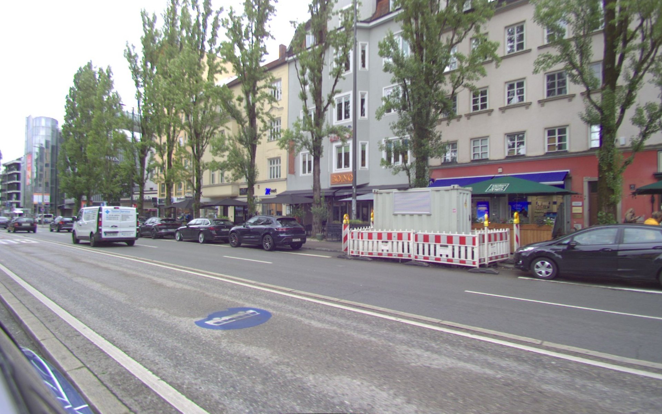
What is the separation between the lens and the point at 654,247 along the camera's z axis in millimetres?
7615

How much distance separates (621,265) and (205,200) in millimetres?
39920

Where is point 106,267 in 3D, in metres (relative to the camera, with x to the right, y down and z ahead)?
(-5.84, 1.59, 9.13)

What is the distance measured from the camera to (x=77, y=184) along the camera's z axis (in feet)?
169

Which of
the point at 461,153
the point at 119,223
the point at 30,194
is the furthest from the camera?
the point at 30,194

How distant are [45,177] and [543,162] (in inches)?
3761

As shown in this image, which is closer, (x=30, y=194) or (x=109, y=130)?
(x=109, y=130)

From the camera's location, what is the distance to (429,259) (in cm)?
1097

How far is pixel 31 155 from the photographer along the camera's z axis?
260 ft

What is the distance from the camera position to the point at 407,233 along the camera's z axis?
454 inches

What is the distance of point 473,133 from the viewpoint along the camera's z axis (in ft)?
69.4

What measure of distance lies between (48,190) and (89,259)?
86.8 metres

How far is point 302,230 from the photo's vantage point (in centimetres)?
1594

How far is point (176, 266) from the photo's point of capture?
10338mm

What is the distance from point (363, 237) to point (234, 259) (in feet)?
15.4

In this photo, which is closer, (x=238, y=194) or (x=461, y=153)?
(x=461, y=153)

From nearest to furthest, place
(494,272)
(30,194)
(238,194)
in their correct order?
1. (494,272)
2. (238,194)
3. (30,194)

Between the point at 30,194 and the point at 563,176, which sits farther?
the point at 30,194

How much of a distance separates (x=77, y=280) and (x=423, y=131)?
14.5 metres

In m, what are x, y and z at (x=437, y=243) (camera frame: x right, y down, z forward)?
(3.53, 1.15, 10.86)

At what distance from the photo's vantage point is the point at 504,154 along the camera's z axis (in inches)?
787

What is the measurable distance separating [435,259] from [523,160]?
12.1m

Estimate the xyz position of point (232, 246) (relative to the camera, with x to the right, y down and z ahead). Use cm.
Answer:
(-476, 199, 1750)
